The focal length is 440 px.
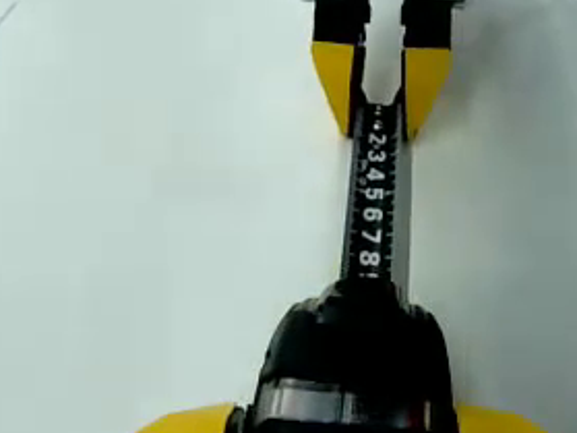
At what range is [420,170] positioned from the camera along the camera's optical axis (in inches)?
8.12

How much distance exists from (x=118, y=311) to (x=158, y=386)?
0.041m

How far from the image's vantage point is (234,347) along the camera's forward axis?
178 mm

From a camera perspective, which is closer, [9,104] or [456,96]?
[456,96]

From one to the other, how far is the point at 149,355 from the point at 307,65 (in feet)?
0.602

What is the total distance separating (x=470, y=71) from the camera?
0.235 m

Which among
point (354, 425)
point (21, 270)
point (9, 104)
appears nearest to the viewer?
point (354, 425)

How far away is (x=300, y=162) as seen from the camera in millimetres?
219

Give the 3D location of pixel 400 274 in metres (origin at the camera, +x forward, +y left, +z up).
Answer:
(0.178, -0.046, -0.024)

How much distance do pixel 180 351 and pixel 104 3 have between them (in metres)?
0.328

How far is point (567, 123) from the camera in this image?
0.208 meters

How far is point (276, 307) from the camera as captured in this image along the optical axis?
0.184 m

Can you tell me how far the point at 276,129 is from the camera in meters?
0.232

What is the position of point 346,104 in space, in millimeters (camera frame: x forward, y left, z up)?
(209, -28, 55)

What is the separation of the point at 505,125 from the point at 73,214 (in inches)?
9.60

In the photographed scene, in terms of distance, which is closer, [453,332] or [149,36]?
[453,332]

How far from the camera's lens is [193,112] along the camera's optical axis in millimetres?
249

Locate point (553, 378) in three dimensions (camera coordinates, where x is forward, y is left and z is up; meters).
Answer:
(0.149, -0.107, -0.069)

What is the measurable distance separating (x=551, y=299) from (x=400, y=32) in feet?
0.621

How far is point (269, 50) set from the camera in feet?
0.877

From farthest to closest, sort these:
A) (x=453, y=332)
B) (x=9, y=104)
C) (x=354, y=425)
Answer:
(x=9, y=104) → (x=453, y=332) → (x=354, y=425)

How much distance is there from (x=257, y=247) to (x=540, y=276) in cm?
12.9

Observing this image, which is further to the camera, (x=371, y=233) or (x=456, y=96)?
(x=456, y=96)
